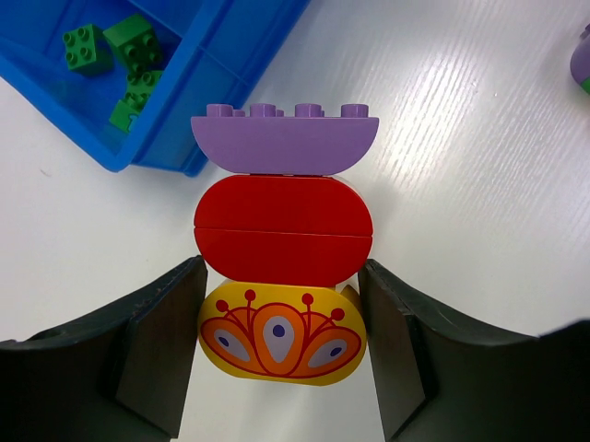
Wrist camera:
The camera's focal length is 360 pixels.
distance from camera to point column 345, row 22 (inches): 10
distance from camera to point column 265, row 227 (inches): 5
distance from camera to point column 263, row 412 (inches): 11
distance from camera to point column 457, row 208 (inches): 9
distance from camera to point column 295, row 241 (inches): 5
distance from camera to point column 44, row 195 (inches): 14
